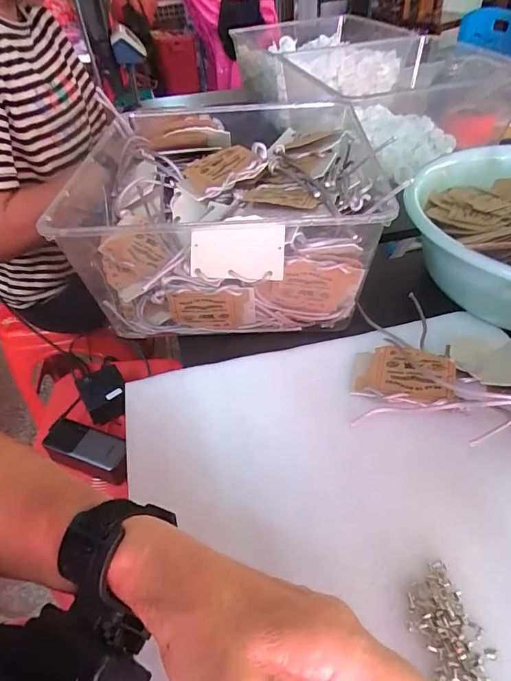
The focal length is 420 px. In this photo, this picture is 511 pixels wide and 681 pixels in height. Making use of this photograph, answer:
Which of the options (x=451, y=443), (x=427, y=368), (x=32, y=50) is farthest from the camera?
(x=32, y=50)

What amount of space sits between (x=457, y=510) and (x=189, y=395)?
0.761 feet

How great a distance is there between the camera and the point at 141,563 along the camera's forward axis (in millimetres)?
197

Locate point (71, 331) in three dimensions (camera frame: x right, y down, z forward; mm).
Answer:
(-406, -19, 930)

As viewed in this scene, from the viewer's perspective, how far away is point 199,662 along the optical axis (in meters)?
0.156

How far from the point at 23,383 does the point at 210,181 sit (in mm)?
826

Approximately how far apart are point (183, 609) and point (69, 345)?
2.914 feet

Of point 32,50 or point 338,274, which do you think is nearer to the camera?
point 338,274

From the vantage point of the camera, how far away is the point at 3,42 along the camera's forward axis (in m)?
0.637

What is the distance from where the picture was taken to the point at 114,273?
43.8 centimetres

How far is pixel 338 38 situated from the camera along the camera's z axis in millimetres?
1010

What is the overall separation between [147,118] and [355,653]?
0.611 meters

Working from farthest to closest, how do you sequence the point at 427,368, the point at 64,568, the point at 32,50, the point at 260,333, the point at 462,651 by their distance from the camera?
the point at 32,50
the point at 260,333
the point at 427,368
the point at 462,651
the point at 64,568

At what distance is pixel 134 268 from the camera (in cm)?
43.0

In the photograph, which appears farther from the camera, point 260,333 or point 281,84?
point 281,84

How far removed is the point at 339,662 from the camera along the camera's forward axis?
0.514 feet

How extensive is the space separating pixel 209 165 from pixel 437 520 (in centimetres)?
39.3

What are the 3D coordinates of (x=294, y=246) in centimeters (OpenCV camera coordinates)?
(3.7, -8.8, 39.5)

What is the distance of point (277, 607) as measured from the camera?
0.567ft

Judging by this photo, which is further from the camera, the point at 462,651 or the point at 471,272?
the point at 471,272

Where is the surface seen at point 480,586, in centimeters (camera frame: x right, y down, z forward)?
(14.1, 15.4, 26.5)

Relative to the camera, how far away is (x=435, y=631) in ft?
0.817

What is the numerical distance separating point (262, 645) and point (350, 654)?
0.108 feet
